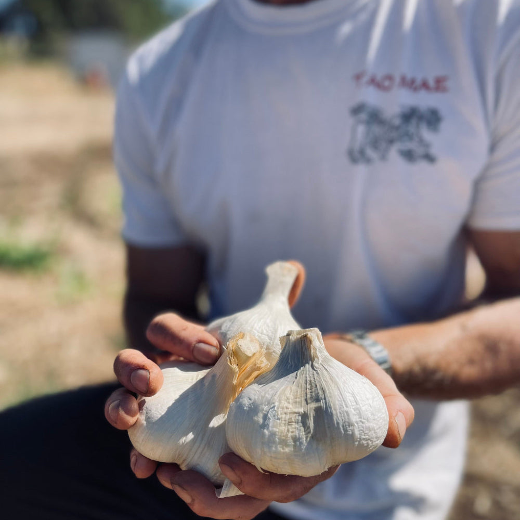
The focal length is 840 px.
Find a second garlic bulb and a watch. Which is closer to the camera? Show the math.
Second garlic bulb: pixel (307, 411), depth ~ 41.0 cm
Watch: pixel (371, 348), depth ~ 52.1 cm
Compare the depths: 41.0 < 52.1
Answer: second garlic bulb
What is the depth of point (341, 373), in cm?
42.2
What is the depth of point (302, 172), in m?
0.634
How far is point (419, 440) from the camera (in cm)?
64.1
